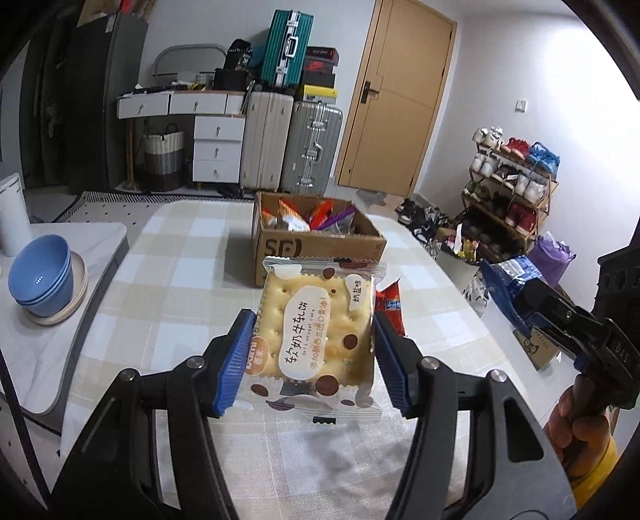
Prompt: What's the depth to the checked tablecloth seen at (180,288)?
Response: I'd estimate 0.4 m.

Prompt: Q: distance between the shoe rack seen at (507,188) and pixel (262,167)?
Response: About 2.2 m, straight-line.

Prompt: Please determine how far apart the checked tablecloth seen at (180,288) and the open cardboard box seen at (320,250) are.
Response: Somewhere around 0.3 m.

